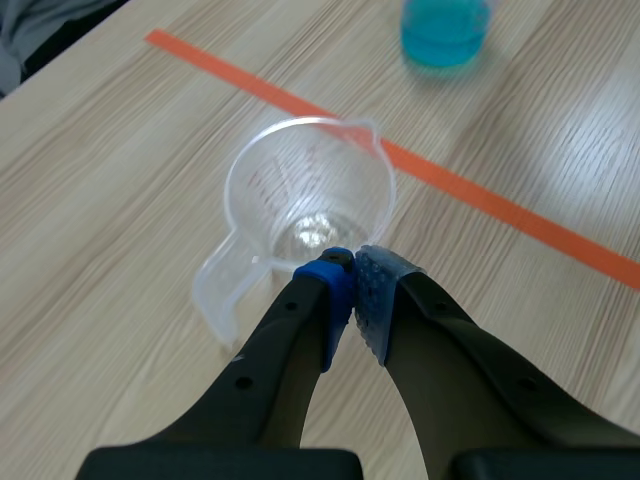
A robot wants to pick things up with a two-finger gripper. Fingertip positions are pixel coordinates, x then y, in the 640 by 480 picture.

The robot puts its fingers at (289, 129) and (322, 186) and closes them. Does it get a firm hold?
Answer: Yes

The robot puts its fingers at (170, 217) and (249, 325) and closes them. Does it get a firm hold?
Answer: No

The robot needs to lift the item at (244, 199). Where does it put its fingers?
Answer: [[222, 187], [295, 296]]

